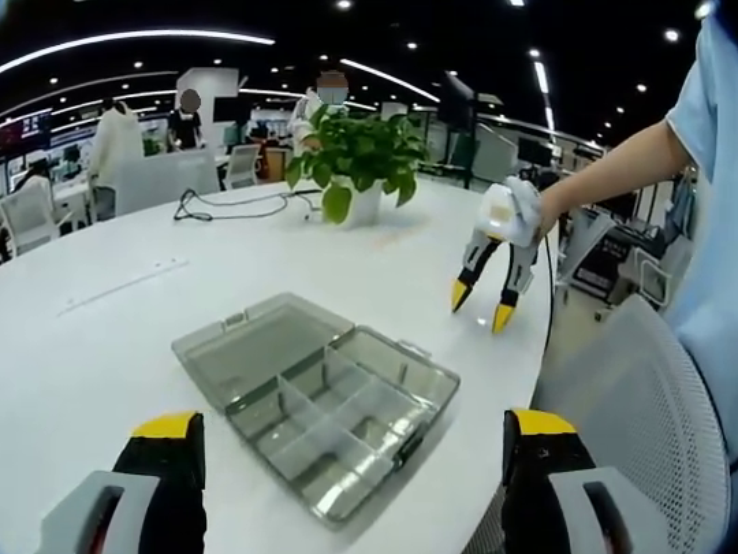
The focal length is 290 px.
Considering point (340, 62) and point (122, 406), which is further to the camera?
point (340, 62)

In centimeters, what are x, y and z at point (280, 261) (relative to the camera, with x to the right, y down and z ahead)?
(-15.9, -2.8, 50.5)

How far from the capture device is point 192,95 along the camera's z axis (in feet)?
9.22

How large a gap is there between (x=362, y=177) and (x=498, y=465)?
0.62m

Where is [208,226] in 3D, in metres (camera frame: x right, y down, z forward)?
(-0.414, -0.136, 0.660)

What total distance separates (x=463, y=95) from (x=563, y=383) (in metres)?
2.11

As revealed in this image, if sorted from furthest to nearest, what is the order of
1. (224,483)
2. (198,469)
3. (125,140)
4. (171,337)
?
(125,140) > (171,337) > (224,483) > (198,469)

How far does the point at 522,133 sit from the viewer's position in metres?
4.56

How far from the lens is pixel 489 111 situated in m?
4.57

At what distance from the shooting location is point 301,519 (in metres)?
0.14

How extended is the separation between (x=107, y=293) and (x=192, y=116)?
12.668ft

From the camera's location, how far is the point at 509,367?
31.5 centimetres

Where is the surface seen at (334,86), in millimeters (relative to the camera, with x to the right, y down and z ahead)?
(-183, -1104, 1402)

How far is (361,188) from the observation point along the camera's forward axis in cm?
66.8

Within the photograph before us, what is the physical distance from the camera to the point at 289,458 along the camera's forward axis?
0.19 meters

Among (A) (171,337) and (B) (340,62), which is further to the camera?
(B) (340,62)

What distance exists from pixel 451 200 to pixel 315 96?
950 millimetres

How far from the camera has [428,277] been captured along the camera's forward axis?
51.6 centimetres

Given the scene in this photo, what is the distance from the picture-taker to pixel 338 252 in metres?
0.57

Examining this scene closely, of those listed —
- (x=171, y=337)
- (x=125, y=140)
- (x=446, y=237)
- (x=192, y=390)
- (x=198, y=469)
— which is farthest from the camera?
(x=125, y=140)

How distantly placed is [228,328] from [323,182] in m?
0.47

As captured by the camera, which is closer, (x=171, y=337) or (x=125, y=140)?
(x=171, y=337)

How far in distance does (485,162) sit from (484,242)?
5398mm
